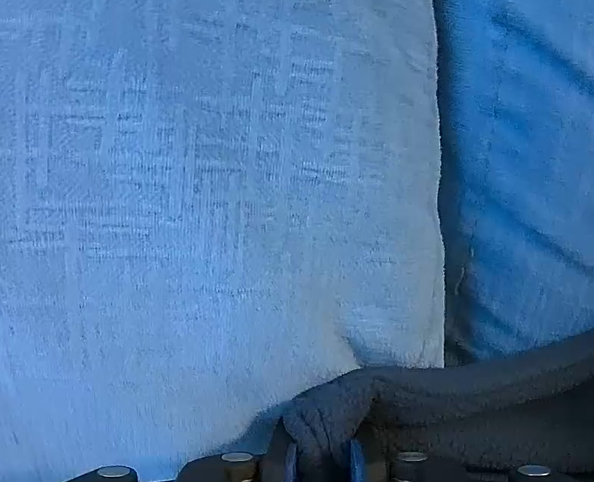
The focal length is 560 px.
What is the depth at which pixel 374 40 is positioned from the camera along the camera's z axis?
0.15 m

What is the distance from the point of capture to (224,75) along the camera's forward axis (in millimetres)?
133

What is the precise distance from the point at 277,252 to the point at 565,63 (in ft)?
0.41

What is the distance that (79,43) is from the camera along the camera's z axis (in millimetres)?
119

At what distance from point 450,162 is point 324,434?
10.8 cm

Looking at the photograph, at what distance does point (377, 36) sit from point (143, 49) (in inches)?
2.53

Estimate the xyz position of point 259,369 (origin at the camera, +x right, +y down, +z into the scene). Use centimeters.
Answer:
(-1.0, 3.4, 14.8)

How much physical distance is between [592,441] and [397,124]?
119 millimetres

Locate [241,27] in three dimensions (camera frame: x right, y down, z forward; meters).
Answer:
(-0.014, -0.053, 0.132)

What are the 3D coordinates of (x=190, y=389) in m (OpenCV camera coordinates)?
(-0.029, 0.039, 0.144)

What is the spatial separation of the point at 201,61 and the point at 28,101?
4.3 cm

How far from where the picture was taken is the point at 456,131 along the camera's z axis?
0.19 m

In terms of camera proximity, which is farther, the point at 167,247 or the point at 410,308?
the point at 410,308

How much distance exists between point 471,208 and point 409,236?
0.04 metres

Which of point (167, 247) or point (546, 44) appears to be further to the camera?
point (546, 44)

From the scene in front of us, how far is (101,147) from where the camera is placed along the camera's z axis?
0.13 metres

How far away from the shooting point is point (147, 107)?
0.13 metres

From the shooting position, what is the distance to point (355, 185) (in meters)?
0.15

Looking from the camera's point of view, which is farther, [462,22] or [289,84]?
[462,22]

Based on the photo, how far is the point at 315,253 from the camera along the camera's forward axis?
15.1 centimetres

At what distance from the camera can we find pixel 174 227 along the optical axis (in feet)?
0.45
